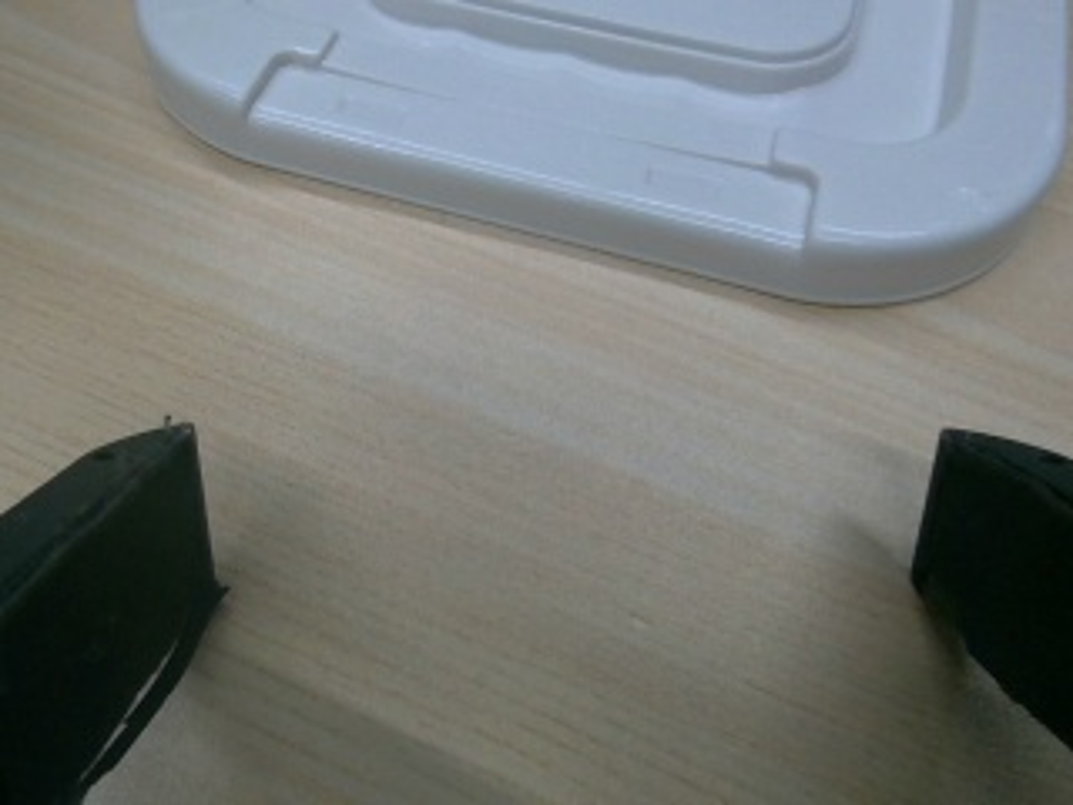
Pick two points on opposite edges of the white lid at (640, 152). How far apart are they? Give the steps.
Real span ~ 13.7 cm
Edge pixels: (229, 152), (1061, 152)
Span in pixels = 1061 - 229 = 832 px
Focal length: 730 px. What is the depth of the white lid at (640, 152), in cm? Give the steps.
Depth = focal length * real span / span in pixels = 730 * 13.7 / 832 = 12.0 cm
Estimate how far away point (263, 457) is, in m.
0.105
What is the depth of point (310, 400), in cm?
10.9
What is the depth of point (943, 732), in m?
0.088
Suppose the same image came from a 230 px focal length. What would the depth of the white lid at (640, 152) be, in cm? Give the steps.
Depth = focal length * real span / span in pixels = 230 * 13.7 / 832 = 3.8 cm
